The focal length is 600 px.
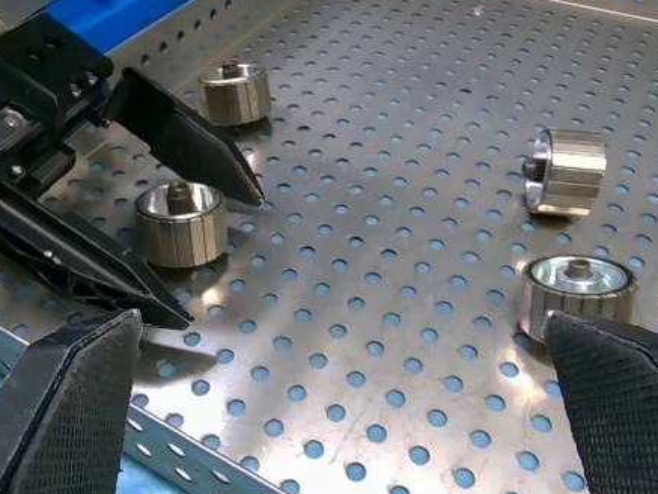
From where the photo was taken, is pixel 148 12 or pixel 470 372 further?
pixel 148 12

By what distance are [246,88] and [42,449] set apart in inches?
9.82

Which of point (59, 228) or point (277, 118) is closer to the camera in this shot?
point (59, 228)

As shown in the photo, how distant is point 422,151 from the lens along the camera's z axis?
0.998ft

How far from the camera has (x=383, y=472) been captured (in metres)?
0.183

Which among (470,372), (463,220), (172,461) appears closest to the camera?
(172,461)

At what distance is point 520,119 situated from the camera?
326mm

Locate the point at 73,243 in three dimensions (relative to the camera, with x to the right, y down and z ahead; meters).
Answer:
(-0.084, -0.001, 0.188)

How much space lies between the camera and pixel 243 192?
0.254 metres

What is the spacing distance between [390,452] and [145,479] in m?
0.078

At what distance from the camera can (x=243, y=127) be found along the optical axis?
12.21 inches

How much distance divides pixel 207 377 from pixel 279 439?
0.034m

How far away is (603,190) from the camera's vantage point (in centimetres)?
28.7

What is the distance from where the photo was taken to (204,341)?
214mm

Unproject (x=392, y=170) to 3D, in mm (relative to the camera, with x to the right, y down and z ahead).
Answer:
(29, -36, 290)

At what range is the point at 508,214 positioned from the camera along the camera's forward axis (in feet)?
0.895

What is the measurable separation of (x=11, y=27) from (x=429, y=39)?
269 mm

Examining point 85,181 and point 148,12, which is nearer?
point 85,181

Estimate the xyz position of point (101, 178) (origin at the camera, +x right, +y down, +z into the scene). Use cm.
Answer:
(-10.7, -3.2, 27.3)

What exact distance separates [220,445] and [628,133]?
0.853 ft

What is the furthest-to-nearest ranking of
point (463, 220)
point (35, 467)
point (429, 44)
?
1. point (429, 44)
2. point (463, 220)
3. point (35, 467)

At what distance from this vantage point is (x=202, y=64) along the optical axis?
350 millimetres

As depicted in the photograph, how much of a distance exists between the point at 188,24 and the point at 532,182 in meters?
0.198
